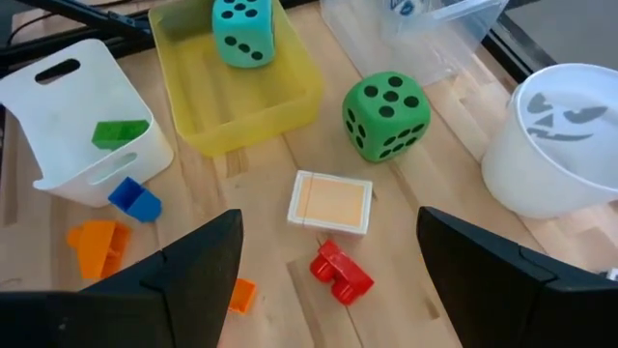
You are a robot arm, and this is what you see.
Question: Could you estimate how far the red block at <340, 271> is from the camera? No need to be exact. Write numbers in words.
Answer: Three hundred eighteen millimetres

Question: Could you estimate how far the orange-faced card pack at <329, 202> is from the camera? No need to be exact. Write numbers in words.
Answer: Three hundred sixty-five millimetres

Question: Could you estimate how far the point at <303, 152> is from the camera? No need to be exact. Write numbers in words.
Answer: Four hundred eighteen millimetres

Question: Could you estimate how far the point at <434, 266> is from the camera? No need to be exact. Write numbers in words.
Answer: Ninety-six millimetres

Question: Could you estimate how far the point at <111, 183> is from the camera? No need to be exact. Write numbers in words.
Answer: Three hundred sixty-one millimetres

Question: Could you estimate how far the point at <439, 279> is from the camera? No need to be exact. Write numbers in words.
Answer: Ninety-three millimetres

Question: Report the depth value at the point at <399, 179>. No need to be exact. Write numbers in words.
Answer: Three hundred ninety-six millimetres

